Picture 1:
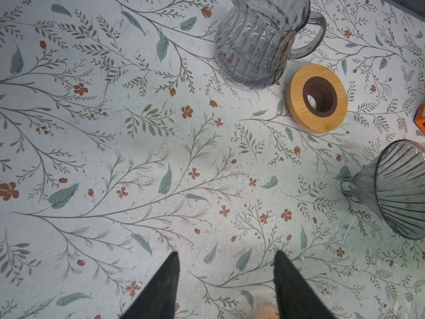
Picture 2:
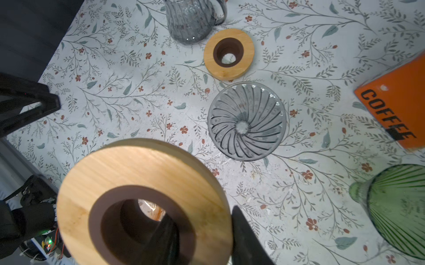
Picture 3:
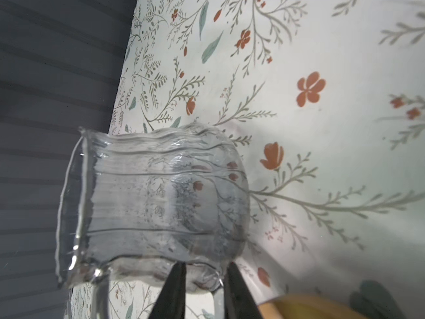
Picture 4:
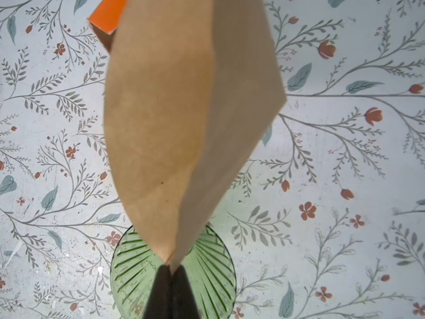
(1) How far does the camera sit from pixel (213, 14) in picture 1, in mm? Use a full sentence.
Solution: The distance between the lens and pixel (213, 14) in picture 1 is 274 mm.
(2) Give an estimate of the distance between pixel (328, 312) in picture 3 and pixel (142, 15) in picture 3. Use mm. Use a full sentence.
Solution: The 3D distance between pixel (328, 312) in picture 3 and pixel (142, 15) in picture 3 comes to 417 mm.
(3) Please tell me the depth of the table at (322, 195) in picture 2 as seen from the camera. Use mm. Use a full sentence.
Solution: From the lens, the table at (322, 195) in picture 2 is about 254 mm away.
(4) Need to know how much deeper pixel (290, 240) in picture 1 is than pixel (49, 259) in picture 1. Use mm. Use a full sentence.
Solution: From the camera, pixel (290, 240) in picture 1 is more distant than pixel (49, 259) in picture 1 by 44 mm.
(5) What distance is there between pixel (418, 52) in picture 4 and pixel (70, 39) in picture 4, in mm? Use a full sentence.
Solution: Pixel (418, 52) in picture 4 and pixel (70, 39) in picture 4 sit about 355 mm from each other.
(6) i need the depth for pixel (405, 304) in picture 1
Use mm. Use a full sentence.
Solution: Along the camera's viewing axis, pixel (405, 304) in picture 1 is 267 mm out.
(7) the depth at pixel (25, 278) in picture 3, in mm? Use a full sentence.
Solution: In camera coordinates, pixel (25, 278) in picture 3 has a depth of 502 mm.
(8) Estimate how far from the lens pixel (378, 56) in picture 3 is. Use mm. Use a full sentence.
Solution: Measured from the camera, pixel (378, 56) in picture 3 is 95 mm away.
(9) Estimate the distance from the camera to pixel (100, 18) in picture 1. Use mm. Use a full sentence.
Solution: Pixel (100, 18) in picture 1 appears at a camera distance of 246 mm.
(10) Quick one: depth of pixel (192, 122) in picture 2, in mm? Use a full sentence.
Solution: From the lens, pixel (192, 122) in picture 2 is about 319 mm away.
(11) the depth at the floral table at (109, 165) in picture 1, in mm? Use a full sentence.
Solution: The distance between the lens and the floral table at (109, 165) in picture 1 is 226 mm.
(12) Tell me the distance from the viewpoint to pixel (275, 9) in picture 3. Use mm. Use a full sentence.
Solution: The z-distance from the camera to pixel (275, 9) in picture 3 is 140 mm.
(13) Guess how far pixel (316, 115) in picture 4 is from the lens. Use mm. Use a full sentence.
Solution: Judging by eye, pixel (316, 115) in picture 4 is 247 mm from the camera.
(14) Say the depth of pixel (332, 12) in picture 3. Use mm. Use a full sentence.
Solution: Relative to the camera, pixel (332, 12) in picture 3 sits at a depth of 112 mm.
